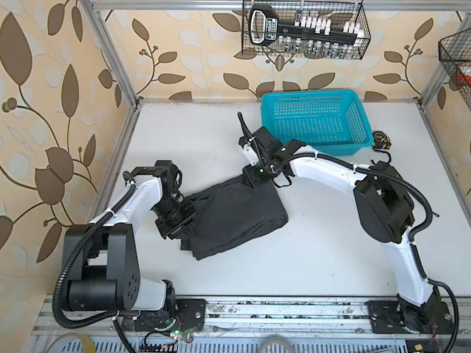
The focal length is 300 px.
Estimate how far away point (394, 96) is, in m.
1.25
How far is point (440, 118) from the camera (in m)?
1.19
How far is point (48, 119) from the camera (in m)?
0.78
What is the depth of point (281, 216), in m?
0.85
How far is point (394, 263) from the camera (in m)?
0.62
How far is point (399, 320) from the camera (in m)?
0.74
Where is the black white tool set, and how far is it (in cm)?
(265, 28), 86.6 cm
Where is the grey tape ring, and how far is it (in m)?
(274, 337), 0.735 m
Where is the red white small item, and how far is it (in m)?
(466, 71), 0.892 m
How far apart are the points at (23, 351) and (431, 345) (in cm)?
96.0
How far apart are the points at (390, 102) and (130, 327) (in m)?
1.15
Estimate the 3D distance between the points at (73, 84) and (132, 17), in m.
0.28
